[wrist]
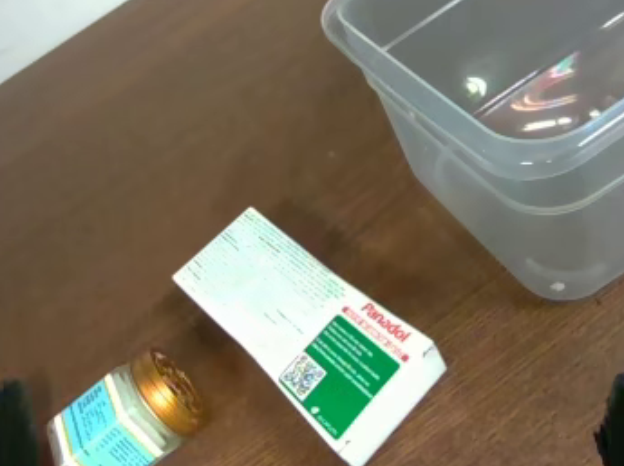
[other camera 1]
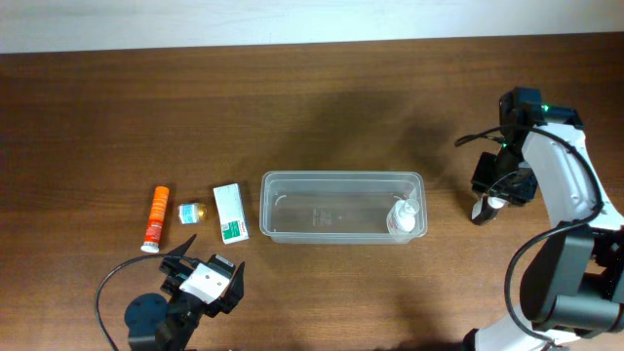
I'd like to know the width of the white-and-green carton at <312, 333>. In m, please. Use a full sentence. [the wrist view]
The white-and-green carton at <312, 333> is approximately 0.046 m in width.
